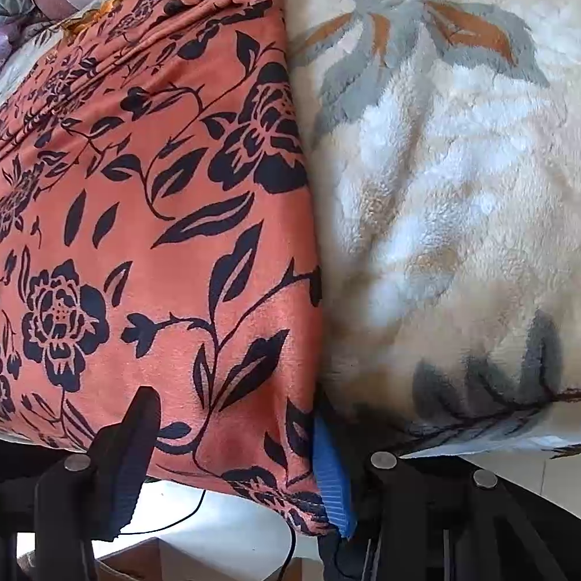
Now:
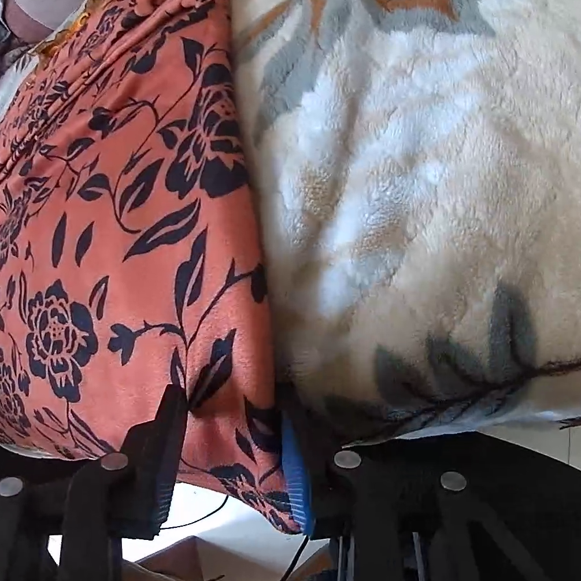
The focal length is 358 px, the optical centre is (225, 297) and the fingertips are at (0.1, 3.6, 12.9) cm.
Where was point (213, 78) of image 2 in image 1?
[271, 76]
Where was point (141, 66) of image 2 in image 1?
[187, 52]
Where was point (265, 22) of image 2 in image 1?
[324, 31]
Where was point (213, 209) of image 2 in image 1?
[272, 205]
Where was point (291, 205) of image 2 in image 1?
[350, 214]
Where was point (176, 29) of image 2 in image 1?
[229, 22]
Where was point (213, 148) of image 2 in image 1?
[274, 144]
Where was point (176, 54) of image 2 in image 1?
[228, 47]
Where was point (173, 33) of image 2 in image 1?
[227, 25]
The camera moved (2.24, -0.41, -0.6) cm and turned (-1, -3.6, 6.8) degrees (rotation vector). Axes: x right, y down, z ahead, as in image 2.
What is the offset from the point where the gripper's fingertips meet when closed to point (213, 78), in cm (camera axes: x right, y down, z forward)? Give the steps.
Same point in image 1: (271, 76)
Lens distortion: too large to triangulate
Depth by eye ≈ 14.1 cm
Right of the camera ≈ -0.6 cm
Down from the camera ≈ -10.0 cm
From the fingertips = (right, down, depth) - fingertips = (-0.6, -10.0, 14.1) - (0.1, 3.6, 12.9) = (-0.7, -13.6, 1.2) cm
Between the fingers? no
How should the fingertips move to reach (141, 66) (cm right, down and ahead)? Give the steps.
Same point in image 1: (187, 52)
Lens distortion: too large to triangulate
Depth by eye ≈ 17.9 cm
Right of the camera ≈ -5.1 cm
Down from the camera ≈ -14.0 cm
From the fingertips = (right, down, depth) - fingertips = (-5.1, -14.0, 17.9) - (0.1, 3.6, 12.9) = (-5.2, -17.6, 5.0) cm
Between the fingers? no
